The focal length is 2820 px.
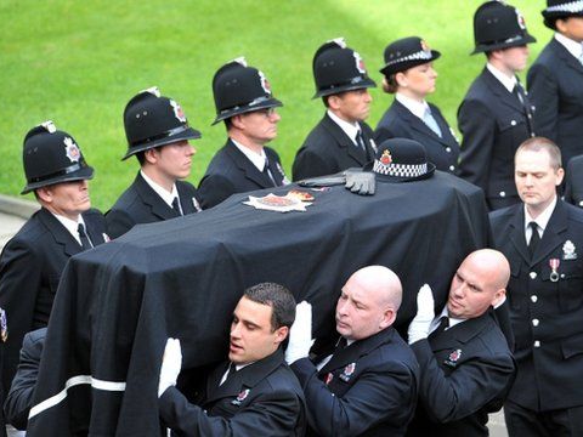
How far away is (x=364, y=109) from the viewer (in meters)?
18.7

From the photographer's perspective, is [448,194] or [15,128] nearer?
[448,194]

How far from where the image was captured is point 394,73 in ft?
64.5

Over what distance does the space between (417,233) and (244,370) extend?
132 centimetres

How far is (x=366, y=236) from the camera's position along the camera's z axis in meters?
12.2

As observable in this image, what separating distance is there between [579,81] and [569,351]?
21.3 feet

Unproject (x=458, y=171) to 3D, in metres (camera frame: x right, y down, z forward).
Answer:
(1.18, -0.33, 19.91)

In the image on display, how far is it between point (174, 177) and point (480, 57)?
60.6 feet

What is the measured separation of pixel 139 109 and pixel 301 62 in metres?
17.7

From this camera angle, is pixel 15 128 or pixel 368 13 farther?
pixel 368 13

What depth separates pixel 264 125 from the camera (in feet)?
56.1

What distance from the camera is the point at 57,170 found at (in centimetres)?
1479

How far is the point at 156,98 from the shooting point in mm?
15626

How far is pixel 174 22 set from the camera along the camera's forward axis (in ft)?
116

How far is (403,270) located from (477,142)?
294 inches

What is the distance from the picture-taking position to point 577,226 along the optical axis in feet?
49.2

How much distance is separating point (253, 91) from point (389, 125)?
2.40m

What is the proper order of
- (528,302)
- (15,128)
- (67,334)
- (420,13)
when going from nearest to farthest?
(67,334)
(528,302)
(15,128)
(420,13)

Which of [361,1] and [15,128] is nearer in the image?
[15,128]

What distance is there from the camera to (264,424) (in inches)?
448

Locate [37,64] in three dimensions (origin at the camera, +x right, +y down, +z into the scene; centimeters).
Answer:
(-300, -181, 3322)

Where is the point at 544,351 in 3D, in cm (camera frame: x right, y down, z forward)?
(135, 71, 1500)

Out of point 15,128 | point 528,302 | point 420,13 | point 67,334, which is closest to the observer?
point 67,334
